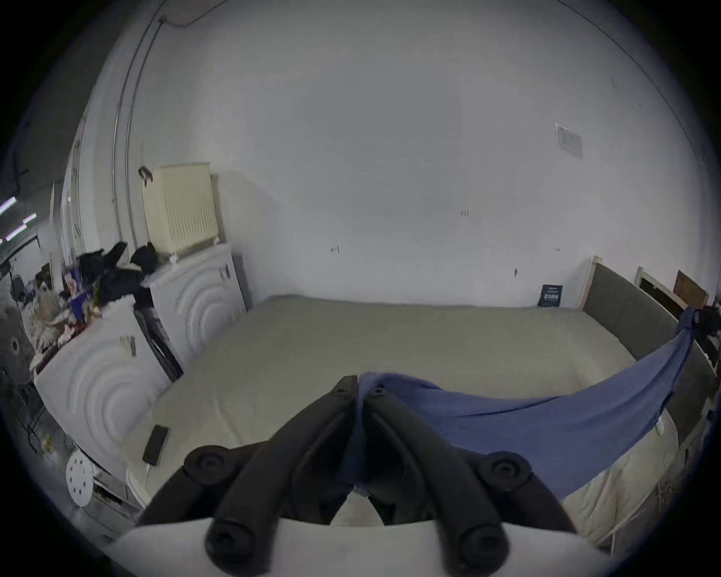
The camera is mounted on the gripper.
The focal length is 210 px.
Prompt: What is the depth separation between the spot at pixel (414, 337) and the spot at pixel (238, 224), the farther of the two?
(A) 0.615 m
(B) 0.300 m
Response: B

Prompt: What distance separates the spot at pixel (291, 263) from the spot at pixel (341, 324)?
(A) 0.497 m
(B) 0.988 m
Response: A

Prompt: Depth reading at the spot at pixel (356, 298)?
(A) 1.184 m
(B) 0.540 m
Response: A

Prompt: farther from camera: the spot at pixel (341, 324) or the spot at pixel (291, 263)?
(A) the spot at pixel (291, 263)
(B) the spot at pixel (341, 324)
Response: A

Prompt: Based on this photo, what's the distance between the spot at pixel (277, 326) and the spot at pixel (238, 224)?
(A) 1.684 m
(B) 2.595 m
(C) 0.709 m
(D) 1.093 m
Response: C

Prompt: Give me the range from the camera to the spot at pixel (277, 326).
(A) 1.533 m
(B) 0.916 m
Response: B

